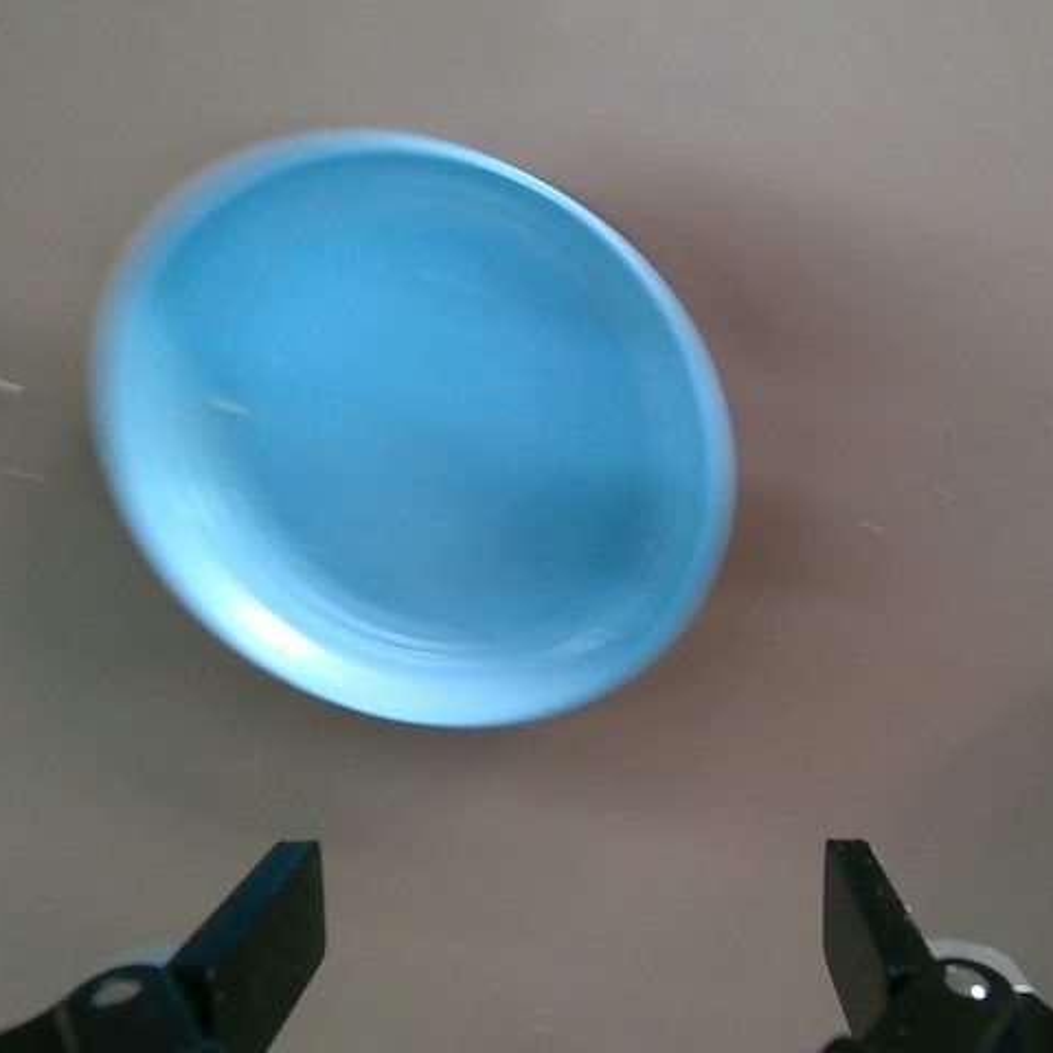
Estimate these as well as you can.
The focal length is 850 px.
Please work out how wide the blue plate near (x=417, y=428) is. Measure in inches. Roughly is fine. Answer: 9 inches.
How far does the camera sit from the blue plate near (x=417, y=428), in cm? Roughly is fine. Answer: 29 centimeters.
